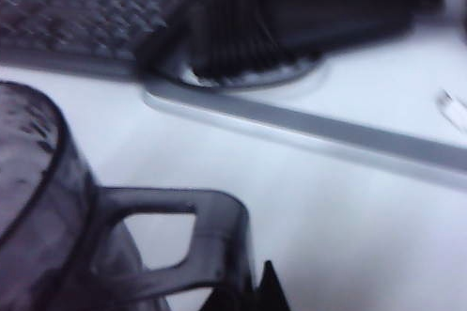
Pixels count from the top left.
gripper has to go left to reach the keyboard at (91, 22)?
=> yes
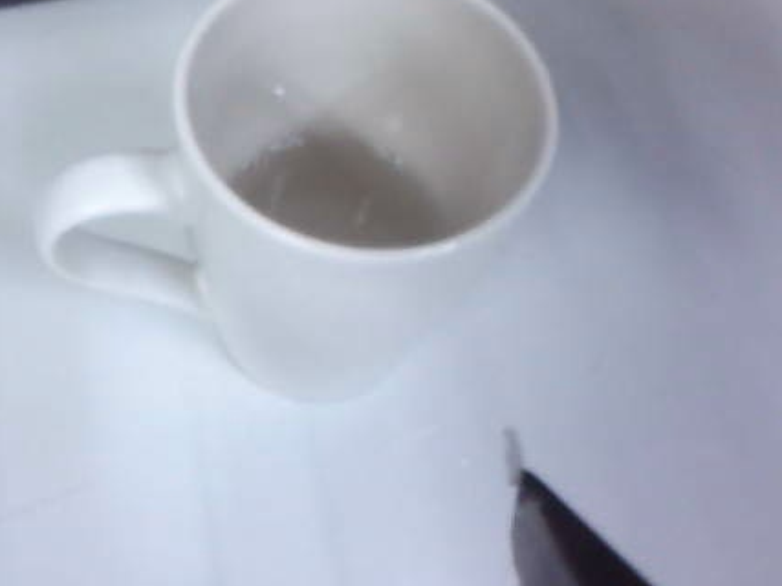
gripper has to go left to reach the white cup at (359, 94)?
=> no
